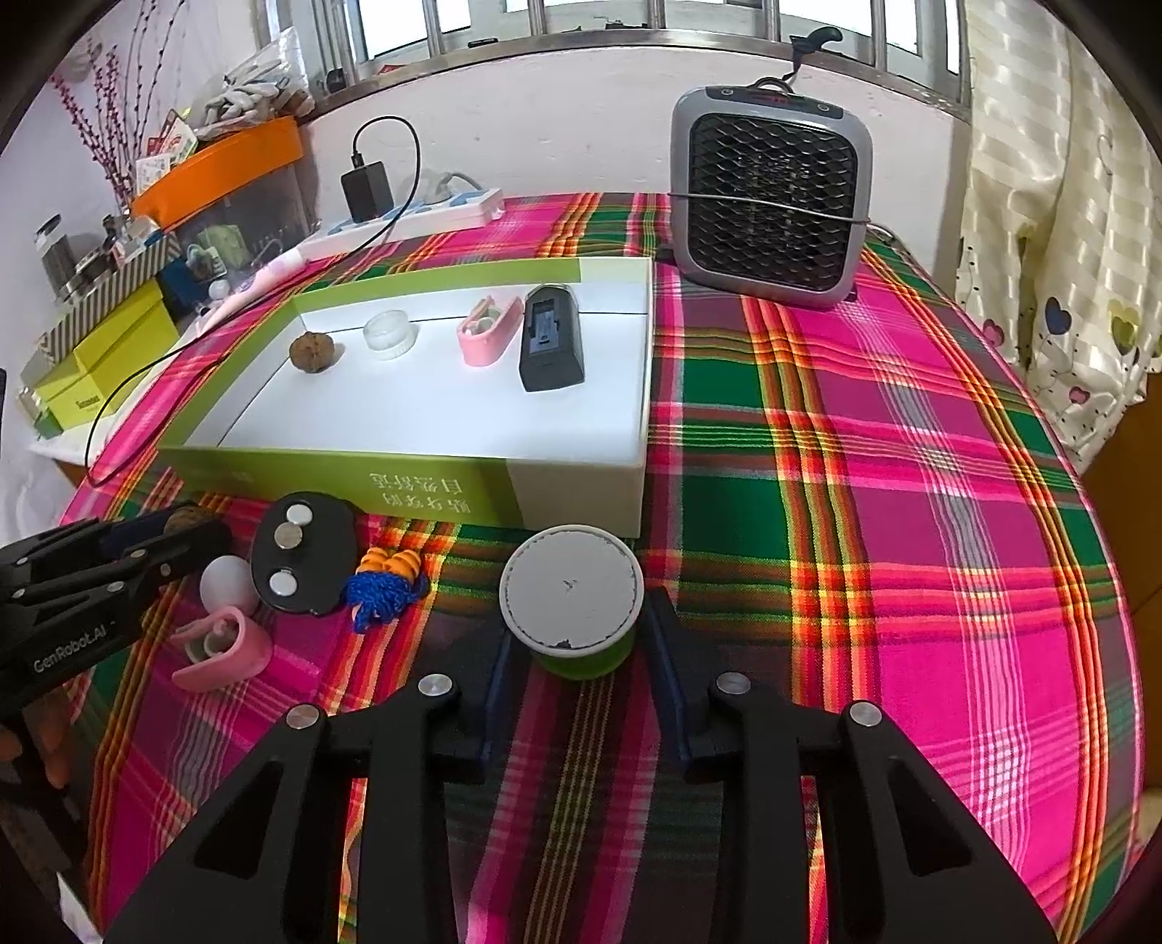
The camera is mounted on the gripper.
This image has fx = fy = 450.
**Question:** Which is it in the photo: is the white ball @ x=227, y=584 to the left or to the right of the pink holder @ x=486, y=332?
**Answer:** Left.

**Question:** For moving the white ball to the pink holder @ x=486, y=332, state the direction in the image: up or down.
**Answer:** Up.

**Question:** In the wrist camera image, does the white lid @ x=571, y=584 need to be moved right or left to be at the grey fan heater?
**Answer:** Right.

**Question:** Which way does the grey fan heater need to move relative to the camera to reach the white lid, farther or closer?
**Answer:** Closer.

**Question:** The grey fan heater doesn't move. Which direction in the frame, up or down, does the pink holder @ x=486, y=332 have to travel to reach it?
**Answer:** Up.

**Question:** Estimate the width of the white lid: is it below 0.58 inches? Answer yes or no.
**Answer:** No.

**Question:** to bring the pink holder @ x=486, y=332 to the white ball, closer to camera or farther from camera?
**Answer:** Closer.

